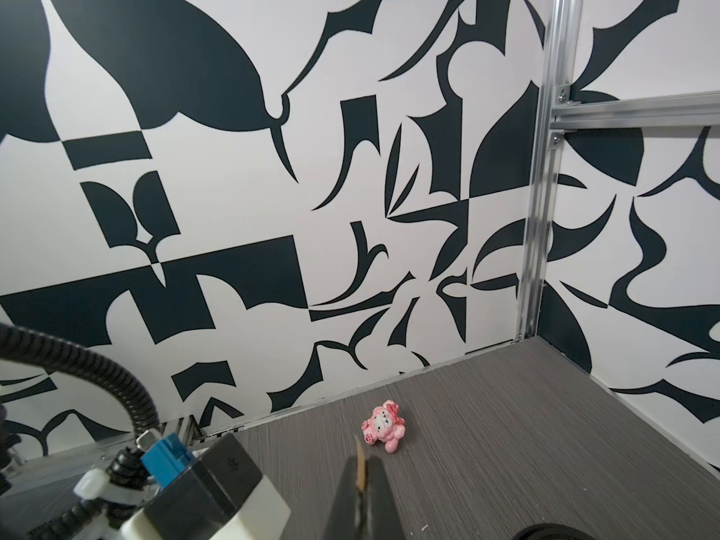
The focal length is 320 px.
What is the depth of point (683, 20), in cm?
37.3
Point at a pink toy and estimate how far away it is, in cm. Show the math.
Location: (385, 427)
Edges: (371, 444), (397, 415)
Size in the image = sqrt((397 - 371)^2 + (444 - 415)^2) = 39 px
True size: about 5.8 cm
Depth = focal length * true size / size in the image = 320 * 5.8 / 39 = 47.6 cm
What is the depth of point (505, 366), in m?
0.619
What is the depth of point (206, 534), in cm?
11.6
